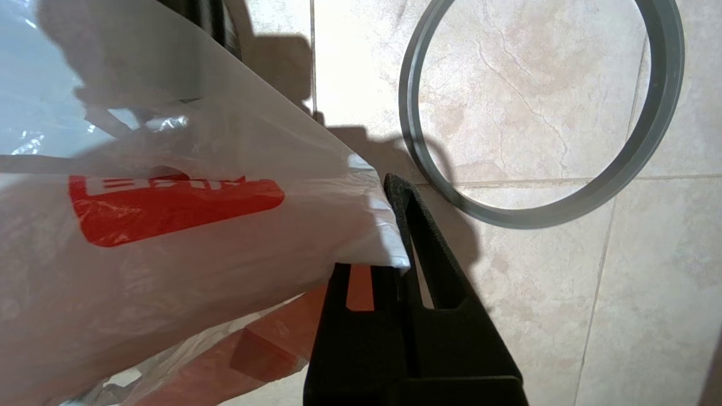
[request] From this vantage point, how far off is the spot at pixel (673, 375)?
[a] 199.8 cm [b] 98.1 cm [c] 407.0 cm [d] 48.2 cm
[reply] d
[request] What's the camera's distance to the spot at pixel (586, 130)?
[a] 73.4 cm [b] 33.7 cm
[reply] b
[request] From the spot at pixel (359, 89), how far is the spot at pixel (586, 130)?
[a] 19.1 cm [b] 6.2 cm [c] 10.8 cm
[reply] a
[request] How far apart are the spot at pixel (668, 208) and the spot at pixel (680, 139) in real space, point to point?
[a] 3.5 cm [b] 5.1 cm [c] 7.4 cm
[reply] c
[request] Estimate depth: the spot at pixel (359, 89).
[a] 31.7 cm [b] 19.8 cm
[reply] a
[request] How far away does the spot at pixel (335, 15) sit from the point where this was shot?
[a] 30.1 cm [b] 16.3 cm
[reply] a
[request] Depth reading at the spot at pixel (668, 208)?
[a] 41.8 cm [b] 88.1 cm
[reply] a
